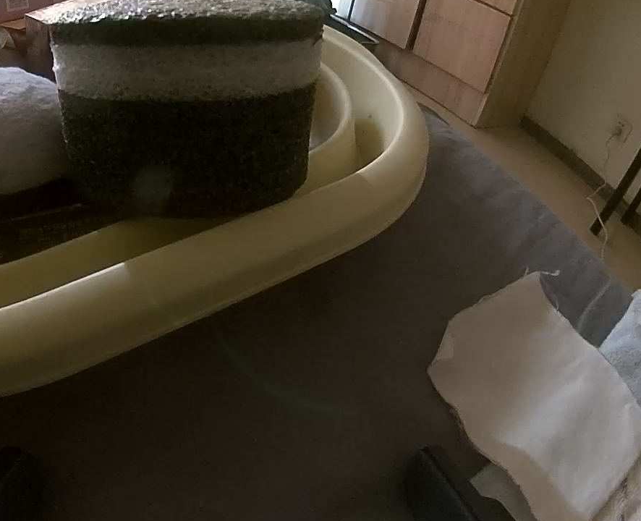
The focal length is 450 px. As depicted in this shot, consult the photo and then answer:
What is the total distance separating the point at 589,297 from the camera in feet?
0.732

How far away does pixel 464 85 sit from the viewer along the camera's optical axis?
149.0cm

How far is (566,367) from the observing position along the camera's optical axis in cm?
17.9

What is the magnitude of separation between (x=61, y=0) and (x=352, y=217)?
0.226 meters

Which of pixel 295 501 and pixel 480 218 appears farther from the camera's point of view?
pixel 480 218

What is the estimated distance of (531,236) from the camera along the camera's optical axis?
248mm

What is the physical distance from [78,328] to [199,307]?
0.026 metres

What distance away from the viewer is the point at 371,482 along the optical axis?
127 millimetres

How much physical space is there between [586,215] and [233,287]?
1634 mm

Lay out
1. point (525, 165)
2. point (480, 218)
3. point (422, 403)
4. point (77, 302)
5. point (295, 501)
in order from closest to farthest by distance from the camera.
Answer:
point (77, 302), point (295, 501), point (422, 403), point (480, 218), point (525, 165)

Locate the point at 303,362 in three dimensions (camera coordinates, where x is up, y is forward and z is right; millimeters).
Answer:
(-35, 151, -5)

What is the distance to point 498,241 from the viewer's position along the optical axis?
0.767ft

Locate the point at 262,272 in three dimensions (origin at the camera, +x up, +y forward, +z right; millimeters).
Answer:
(-3, 98, -13)

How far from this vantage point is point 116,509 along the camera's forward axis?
0.100m

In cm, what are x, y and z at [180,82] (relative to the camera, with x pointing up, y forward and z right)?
(3.7, 8.3, -2.7)

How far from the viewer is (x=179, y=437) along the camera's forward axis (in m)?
0.121

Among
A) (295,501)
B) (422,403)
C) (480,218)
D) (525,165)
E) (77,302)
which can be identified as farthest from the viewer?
(525,165)

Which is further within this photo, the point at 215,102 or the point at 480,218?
the point at 480,218

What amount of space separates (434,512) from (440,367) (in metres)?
0.067

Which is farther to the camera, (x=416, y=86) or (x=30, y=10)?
(x=416, y=86)

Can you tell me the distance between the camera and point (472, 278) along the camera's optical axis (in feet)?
0.672

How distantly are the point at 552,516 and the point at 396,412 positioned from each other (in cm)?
7.6

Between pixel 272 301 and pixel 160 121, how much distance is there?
3.65 inches
